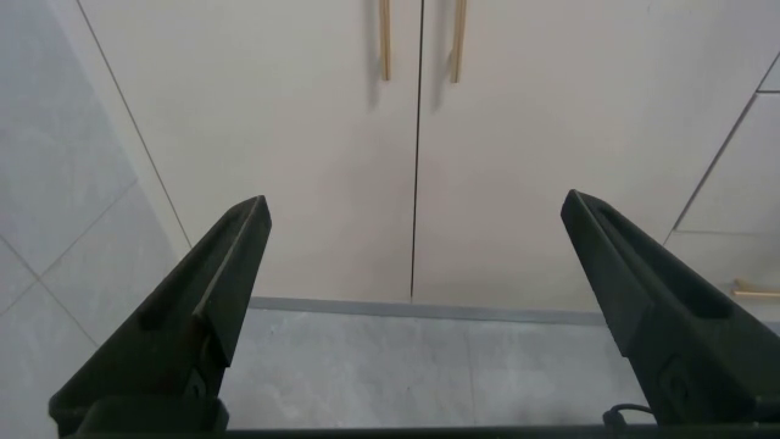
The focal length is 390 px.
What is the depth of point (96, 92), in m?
0.53
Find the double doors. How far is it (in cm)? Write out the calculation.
Pixel: (512, 145)
Opposite edges: (149, 154), (714, 154)
Apparent size = 714 - 149 = 565 px
Actual size ≈ 79.9 cm
Depth = focal length * actual size / apparent size = 390 * 79.9 / 565 = 55.2 cm
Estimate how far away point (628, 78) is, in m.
0.46
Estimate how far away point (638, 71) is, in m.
0.45
